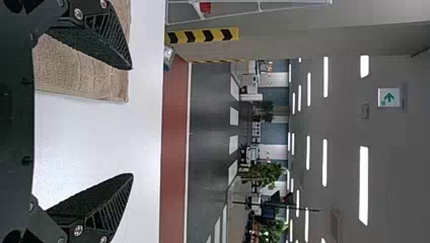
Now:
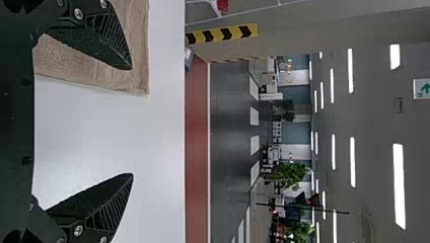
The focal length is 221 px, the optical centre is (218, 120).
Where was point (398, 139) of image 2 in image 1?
[365, 142]
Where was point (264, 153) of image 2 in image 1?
[242, 152]
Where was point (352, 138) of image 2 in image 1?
[325, 140]
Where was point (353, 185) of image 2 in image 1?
[324, 185]
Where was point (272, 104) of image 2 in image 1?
[252, 105]
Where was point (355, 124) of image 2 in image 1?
[328, 127]
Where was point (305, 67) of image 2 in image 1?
[285, 70]
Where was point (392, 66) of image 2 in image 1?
[362, 74]
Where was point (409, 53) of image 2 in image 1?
[376, 63]
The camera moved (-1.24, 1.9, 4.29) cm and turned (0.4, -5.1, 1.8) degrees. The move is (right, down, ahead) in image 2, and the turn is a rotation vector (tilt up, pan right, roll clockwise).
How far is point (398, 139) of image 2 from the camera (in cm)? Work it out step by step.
Same point in image 1: (365, 142)
Lens distortion: small
Corrected for the turn = (365, 142) rotated by (-0.4, 5.1, -1.8) degrees = (396, 140)
Disparity in x = 396 - 398 = -2 px, too small to triangulate
Estimated depth ~ 335.2 cm
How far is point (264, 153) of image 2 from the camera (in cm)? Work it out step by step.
Same point in image 1: (242, 152)
Lens distortion: small
Corrected for the turn = (242, 152) rotated by (-0.4, 5.1, -1.8) degrees = (263, 153)
Disparity in x = 263 - 264 = -1 px, too small to triangulate
Estimated depth ~ 963.7 cm
